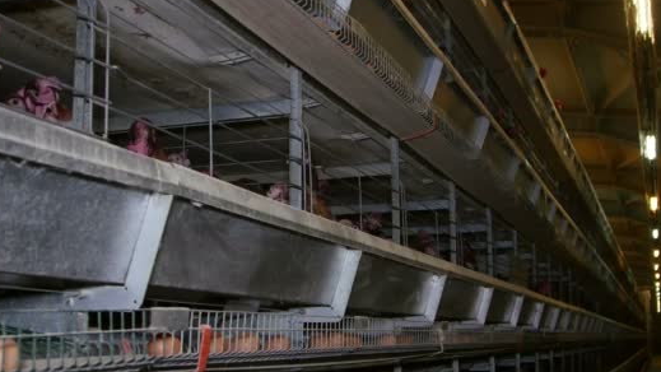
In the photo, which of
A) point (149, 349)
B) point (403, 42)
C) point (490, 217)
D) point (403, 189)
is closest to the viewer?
point (149, 349)

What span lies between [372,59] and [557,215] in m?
7.29

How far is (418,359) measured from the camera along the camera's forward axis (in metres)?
4.87

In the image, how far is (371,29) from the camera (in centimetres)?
393

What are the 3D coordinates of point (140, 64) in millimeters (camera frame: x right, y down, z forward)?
(-855, -548, 3583)

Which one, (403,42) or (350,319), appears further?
(403,42)

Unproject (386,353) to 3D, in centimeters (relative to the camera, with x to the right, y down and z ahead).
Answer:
(29, 87, 409)

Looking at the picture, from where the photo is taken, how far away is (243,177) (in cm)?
567

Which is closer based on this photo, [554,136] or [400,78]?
[400,78]

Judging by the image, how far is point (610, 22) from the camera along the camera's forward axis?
11.3 meters

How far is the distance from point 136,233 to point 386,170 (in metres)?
3.75

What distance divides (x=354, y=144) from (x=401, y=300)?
46.3 inches

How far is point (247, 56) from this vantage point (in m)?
3.42

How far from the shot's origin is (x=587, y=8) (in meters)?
11.3

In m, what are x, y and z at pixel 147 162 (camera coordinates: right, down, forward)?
(-0.48, -0.06, 2.08)

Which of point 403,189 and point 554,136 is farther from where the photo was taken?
point 554,136

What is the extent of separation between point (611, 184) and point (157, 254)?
19.7 m

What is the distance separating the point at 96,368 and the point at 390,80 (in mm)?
2355

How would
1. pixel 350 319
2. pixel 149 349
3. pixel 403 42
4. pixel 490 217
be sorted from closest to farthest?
1. pixel 149 349
2. pixel 350 319
3. pixel 403 42
4. pixel 490 217

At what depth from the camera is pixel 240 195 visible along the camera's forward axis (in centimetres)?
250

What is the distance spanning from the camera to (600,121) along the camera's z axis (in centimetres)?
1581

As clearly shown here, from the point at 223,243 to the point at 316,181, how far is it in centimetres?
226

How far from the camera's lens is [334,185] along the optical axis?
6556mm
